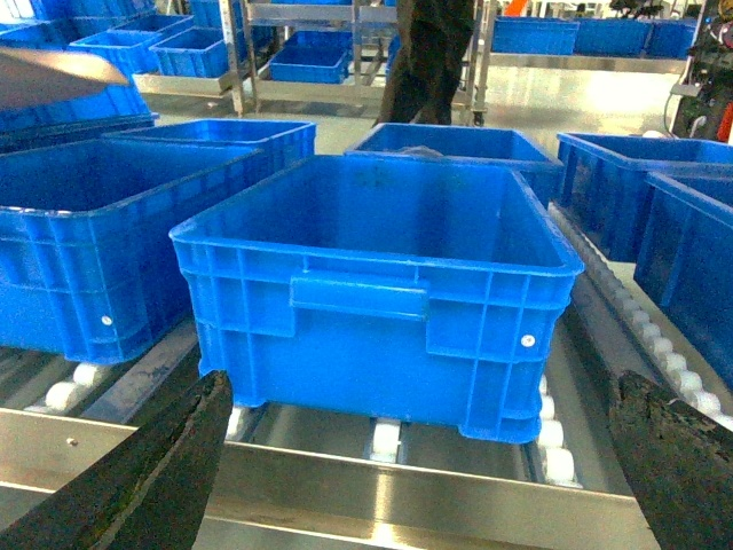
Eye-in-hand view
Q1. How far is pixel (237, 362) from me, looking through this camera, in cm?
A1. 40.1 centimetres

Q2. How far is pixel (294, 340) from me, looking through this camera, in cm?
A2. 38.3 centimetres

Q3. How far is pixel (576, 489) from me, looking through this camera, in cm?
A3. 35.1 centimetres

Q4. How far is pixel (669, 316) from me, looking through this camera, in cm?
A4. 62.5 centimetres

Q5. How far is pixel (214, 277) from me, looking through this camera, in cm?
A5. 36.8 centimetres

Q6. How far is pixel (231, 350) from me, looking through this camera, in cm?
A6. 39.9 centimetres

